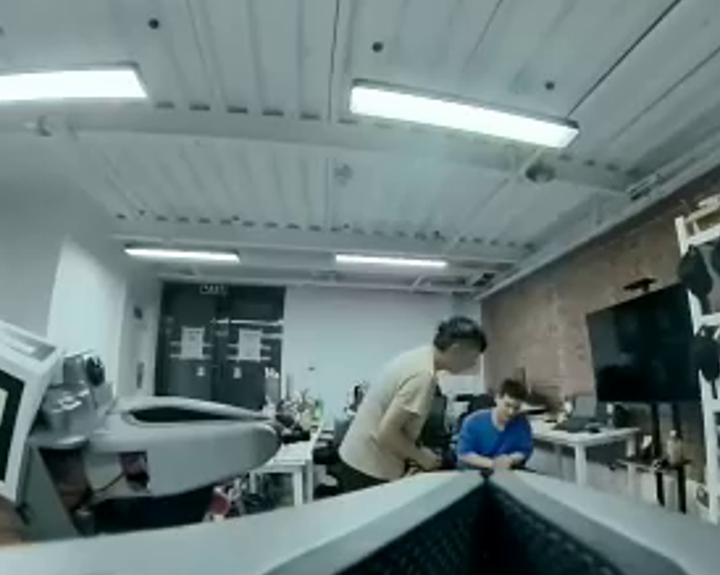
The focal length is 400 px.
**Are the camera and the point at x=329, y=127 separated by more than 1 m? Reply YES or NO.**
YES

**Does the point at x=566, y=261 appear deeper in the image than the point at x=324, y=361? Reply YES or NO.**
NO

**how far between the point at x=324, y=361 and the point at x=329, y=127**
About 3.40 m

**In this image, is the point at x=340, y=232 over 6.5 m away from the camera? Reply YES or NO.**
NO

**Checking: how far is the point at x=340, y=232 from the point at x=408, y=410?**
About 3.12 m

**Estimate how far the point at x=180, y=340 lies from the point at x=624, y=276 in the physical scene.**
About 5.43 m

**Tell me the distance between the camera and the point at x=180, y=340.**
About 5.52 m

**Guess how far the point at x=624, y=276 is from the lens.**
About 2.73 m

